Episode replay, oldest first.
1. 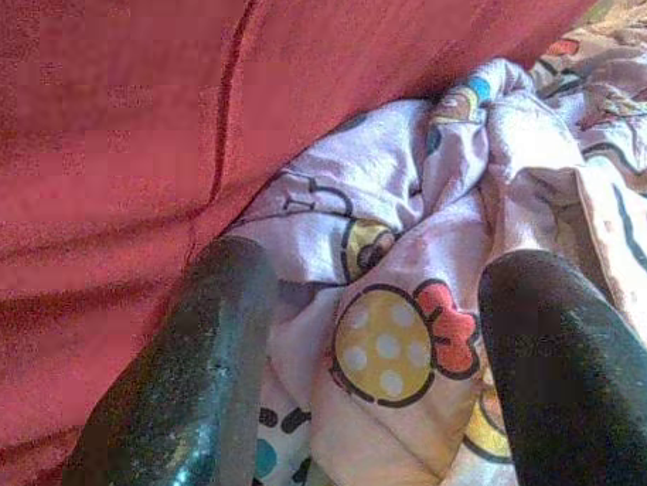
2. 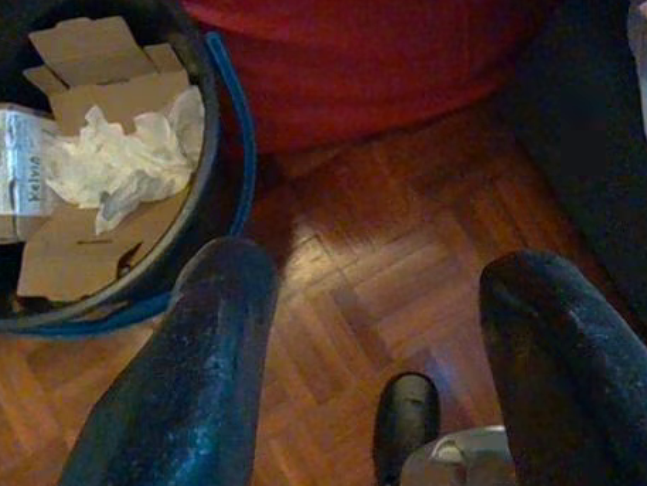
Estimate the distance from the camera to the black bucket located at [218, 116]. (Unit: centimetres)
41.5
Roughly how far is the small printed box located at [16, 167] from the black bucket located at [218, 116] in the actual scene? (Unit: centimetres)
24.8
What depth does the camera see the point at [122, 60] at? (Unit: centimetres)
51.5
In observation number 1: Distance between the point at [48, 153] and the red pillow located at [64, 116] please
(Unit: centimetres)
1.3
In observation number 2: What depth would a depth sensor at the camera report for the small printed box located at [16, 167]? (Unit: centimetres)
54.0
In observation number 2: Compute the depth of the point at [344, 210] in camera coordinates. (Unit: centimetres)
68.1
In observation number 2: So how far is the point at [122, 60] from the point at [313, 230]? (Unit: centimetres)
27.8
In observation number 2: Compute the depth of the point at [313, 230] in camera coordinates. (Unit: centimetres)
67.8
